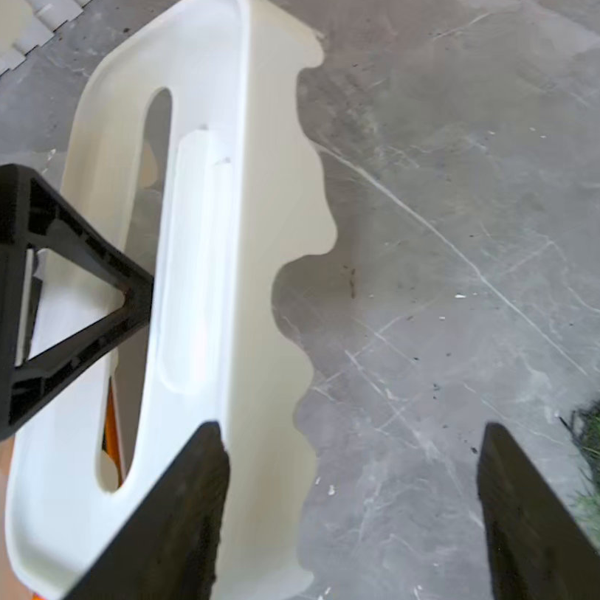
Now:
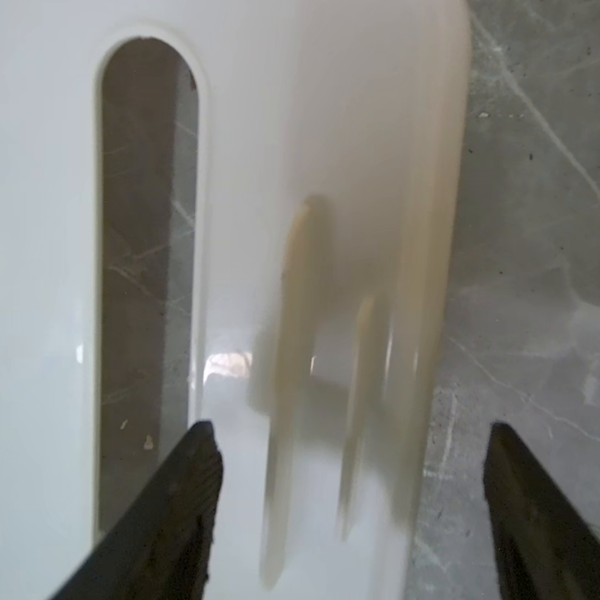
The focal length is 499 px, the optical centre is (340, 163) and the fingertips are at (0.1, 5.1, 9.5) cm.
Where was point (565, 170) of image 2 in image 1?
[512, 312]
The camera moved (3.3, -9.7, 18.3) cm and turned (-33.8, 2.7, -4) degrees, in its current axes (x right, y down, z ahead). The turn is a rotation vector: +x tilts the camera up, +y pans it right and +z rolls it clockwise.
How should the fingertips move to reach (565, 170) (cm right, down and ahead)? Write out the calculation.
Same point in image 1: (512, 312)
Lens distortion: small, but non-square pixels can throw off triangulation
Estimated depth ≈ 13.0 cm
Right of the camera = (x - centre x) × depth / focal length = (565 - 340) × 13.0 / 499 = 5.9 cm
Down from the camera = (y - centre y) × depth / focal length = (170 - 163) × 13.0 / 499 = 0.2 cm
Offset = (right, down, depth) - fingertips = (5.9, 0.2, 13.0) - (0.1, 5.1, 9.5) = (5.8, -4.9, 3.5) cm
Between the fingers? no
